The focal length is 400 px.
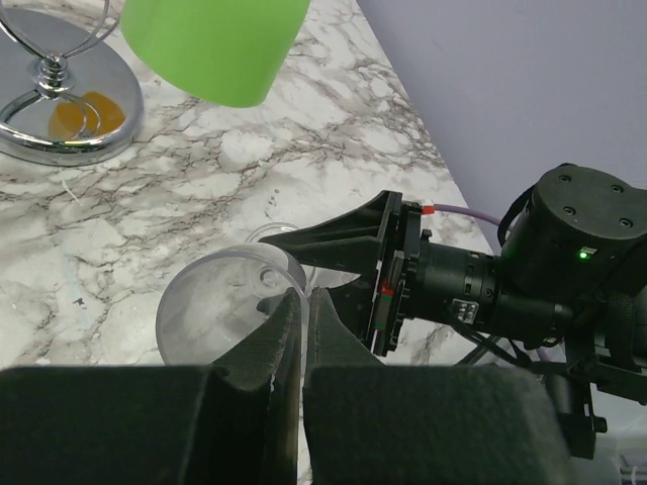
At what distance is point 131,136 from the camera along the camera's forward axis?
358mm

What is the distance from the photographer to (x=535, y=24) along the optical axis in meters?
0.584

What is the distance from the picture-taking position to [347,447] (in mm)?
30

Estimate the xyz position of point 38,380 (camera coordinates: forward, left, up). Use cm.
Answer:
(3.4, 2.5, -1.2)

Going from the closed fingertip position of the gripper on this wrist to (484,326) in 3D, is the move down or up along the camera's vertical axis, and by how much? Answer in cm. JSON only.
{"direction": "down", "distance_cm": 3.5}

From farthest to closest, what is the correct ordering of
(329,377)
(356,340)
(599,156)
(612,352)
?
(599,156) → (612,352) → (356,340) → (329,377)

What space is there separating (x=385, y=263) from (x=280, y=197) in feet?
0.700

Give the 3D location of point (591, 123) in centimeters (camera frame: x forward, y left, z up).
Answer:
(56.2, -38.1, 17.8)

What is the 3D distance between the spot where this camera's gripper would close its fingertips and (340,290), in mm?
113

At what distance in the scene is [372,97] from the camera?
0.642 meters

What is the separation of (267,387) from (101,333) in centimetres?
28.2

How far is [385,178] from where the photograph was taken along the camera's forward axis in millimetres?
575

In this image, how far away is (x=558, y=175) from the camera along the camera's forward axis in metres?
0.220

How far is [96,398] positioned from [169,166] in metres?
0.383

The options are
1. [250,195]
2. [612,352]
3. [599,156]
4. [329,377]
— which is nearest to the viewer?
[329,377]

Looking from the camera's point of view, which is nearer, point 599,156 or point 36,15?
point 36,15

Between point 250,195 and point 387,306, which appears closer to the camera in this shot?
point 387,306

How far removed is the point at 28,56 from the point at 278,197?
0.246 m

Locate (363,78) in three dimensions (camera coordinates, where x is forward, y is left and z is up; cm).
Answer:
(65.1, -6.0, 27.9)

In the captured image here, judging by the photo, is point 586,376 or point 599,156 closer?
point 586,376

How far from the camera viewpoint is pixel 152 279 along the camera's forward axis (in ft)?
1.079

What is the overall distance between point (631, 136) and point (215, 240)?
1.851 ft

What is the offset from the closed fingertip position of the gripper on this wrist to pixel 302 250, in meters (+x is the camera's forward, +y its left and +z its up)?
(0.101, 0.008, 0.017)

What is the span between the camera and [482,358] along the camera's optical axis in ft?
1.767

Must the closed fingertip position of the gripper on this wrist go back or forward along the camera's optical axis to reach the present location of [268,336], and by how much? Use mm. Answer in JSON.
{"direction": "back", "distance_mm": 51}

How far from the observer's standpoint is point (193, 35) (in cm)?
18.4

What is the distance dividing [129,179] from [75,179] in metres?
0.043
